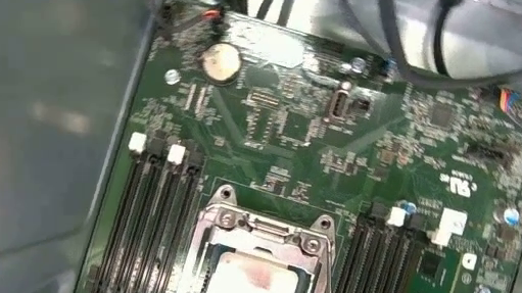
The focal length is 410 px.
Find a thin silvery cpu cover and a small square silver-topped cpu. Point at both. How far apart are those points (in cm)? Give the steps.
Thin silvery cpu cover: at (263, 229), depth ~ 21.2 cm
Small square silver-topped cpu: at (247, 279), depth ~ 21.0 cm
Offset in the image plane ~ 2.7 cm
Depth offset = 21.2 - 21.0 = 0.2 cm
Total distance = sqrt(offset in the image plane**2 + depth offset**2) = sqrt(2.7**2 + 0.2**2) = 2.7 cm
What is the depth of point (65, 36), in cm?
13.3
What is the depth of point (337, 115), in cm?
20.6
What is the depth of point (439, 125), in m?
0.219
